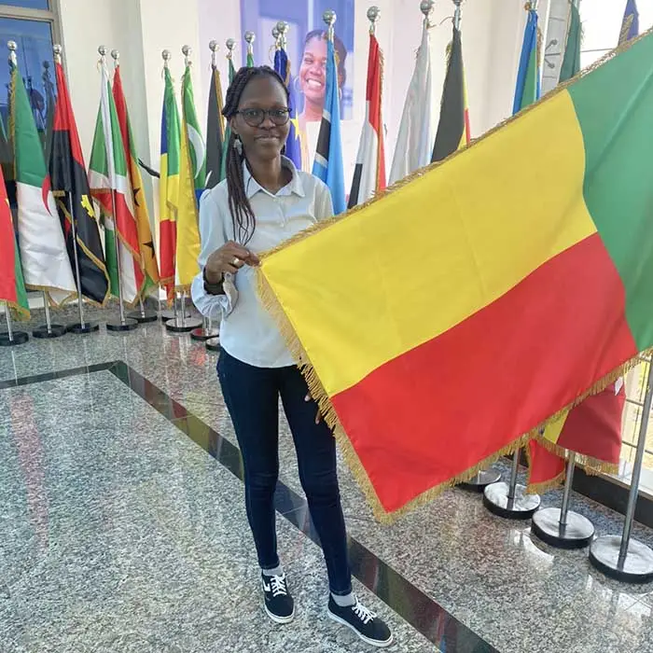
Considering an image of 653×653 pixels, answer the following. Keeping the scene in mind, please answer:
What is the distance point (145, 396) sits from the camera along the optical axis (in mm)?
3367

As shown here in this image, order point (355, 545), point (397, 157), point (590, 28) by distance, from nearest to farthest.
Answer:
point (355, 545) < point (397, 157) < point (590, 28)

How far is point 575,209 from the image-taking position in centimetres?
142

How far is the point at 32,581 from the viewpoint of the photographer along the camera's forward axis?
1.90 m

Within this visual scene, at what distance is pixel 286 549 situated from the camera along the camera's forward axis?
2059mm

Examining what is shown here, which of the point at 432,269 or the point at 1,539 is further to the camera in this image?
the point at 1,539

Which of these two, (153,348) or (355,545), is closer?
(355,545)

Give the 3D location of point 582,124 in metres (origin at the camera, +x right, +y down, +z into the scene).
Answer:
(0.58, -0.46, 1.40)

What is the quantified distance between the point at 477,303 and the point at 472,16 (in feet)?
18.4

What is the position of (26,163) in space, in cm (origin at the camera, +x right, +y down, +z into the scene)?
(-196, -107, 405)

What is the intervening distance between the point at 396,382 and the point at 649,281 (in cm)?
68

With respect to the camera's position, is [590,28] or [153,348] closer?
[153,348]

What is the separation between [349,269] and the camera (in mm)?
1312

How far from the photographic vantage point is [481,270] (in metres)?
1.38

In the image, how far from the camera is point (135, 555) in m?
2.04

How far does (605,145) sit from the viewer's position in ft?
4.65

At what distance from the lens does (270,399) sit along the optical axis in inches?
59.7

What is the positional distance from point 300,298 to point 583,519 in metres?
1.49

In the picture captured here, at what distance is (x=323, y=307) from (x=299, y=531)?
1142 mm

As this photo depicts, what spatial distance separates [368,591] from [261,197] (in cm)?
120

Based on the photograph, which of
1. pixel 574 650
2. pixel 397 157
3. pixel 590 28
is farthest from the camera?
pixel 590 28

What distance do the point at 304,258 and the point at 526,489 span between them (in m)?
1.35

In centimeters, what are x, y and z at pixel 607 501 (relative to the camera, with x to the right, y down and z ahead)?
(105, 66, 232)
